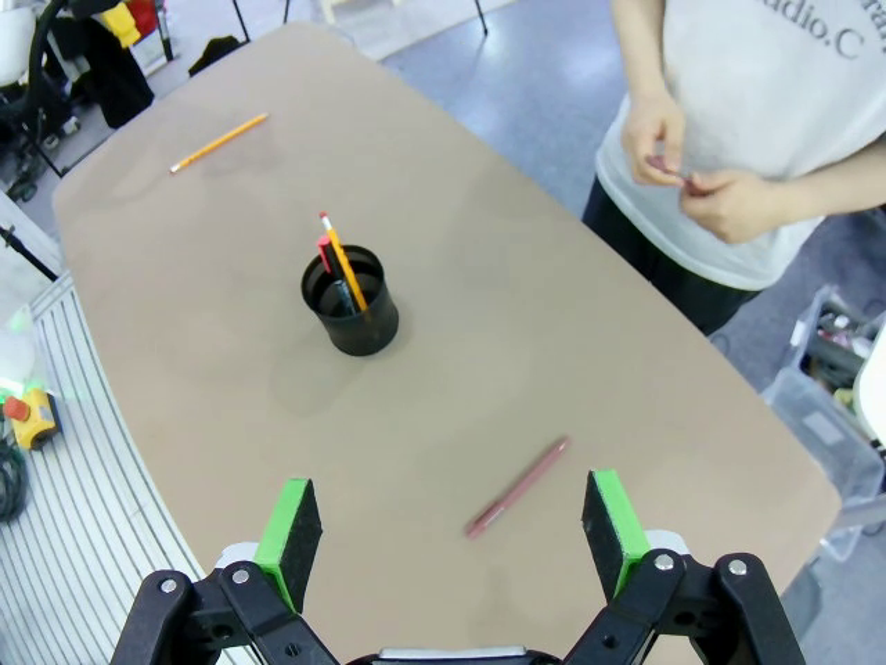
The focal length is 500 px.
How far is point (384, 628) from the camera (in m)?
0.440
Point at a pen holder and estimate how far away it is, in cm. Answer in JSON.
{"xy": [362, 333], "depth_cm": 49.9}
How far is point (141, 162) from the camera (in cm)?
70.3
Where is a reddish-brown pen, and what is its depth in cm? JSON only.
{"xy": [551, 453], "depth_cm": 49.0}
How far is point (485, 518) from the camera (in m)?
0.471
